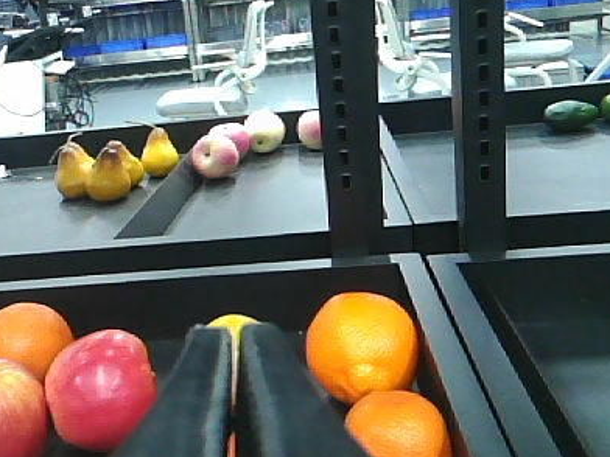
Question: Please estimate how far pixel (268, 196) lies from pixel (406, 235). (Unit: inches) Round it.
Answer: 16

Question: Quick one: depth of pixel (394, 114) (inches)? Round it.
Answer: 60

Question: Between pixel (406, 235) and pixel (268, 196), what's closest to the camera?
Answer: pixel (406, 235)

